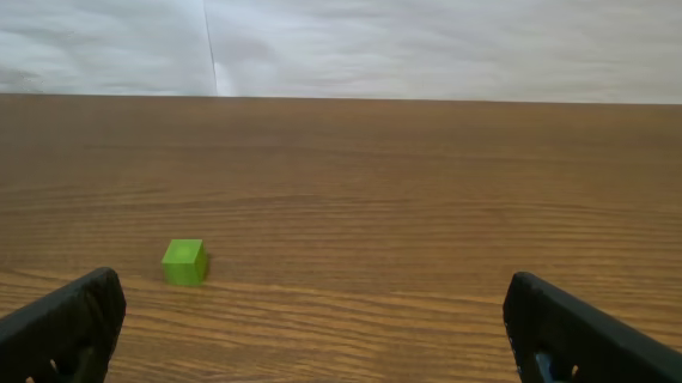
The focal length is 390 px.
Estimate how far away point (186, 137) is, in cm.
54.0
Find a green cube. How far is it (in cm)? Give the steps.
Pixel: (184, 261)
Edge pixels: (184, 239), (184, 284)
Apparent span = 284 − 239 = 45 px
Real span ≈ 3.5 cm
Depth = focal length × real span / apparent span = 390 × 3.5 / 45 = 30.3 cm
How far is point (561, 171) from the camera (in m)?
0.44
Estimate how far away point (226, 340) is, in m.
0.28
